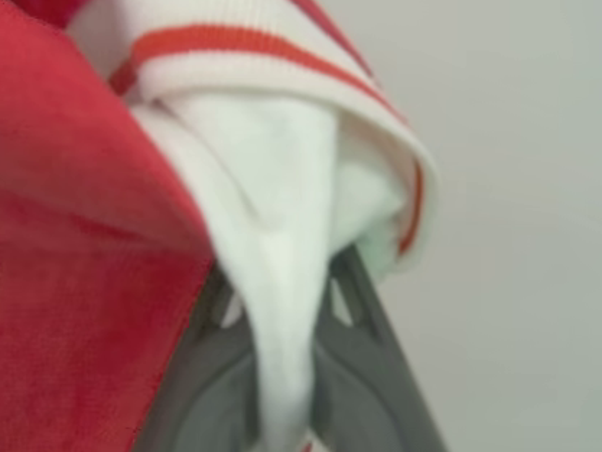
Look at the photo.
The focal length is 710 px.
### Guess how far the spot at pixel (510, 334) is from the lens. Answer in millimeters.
432 millimeters

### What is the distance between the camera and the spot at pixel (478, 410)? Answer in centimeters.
46.3 centimeters

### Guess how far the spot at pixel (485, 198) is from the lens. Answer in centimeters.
40.0 centimeters

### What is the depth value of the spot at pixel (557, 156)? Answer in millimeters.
378 millimeters

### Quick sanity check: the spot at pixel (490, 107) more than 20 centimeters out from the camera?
yes

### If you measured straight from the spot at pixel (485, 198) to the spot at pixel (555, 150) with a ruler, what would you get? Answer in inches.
1.8 inches

